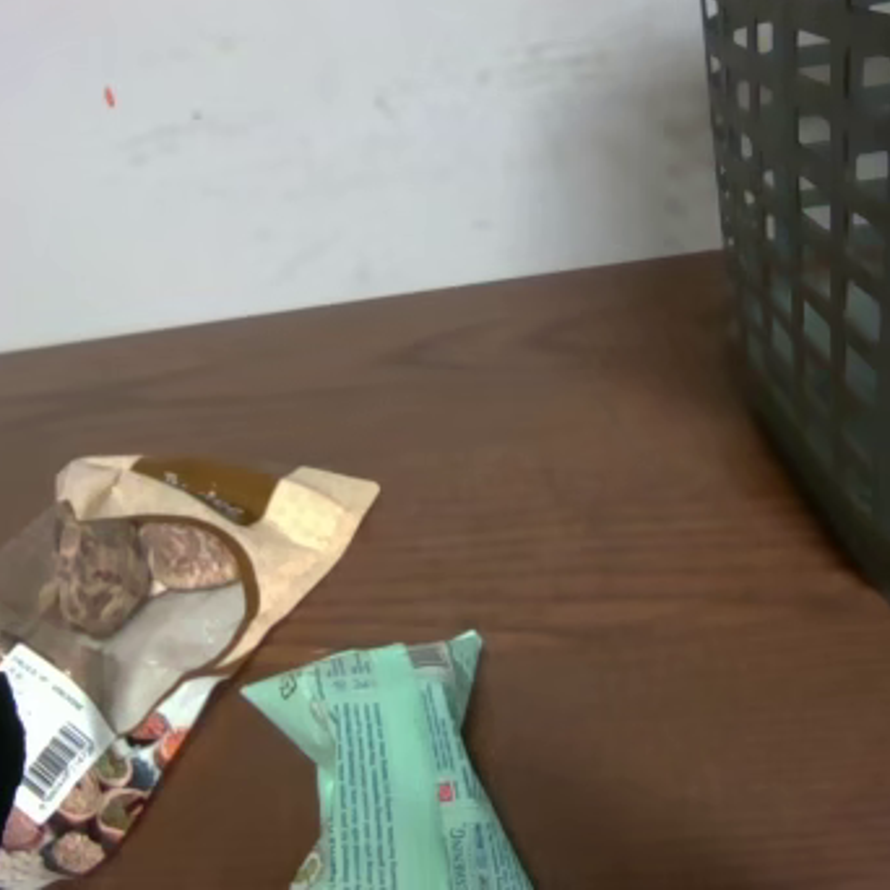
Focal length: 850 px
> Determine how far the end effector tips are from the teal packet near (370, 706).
16.3 cm
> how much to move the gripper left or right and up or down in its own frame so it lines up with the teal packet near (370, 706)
1.4 cm left; 11.3 cm down
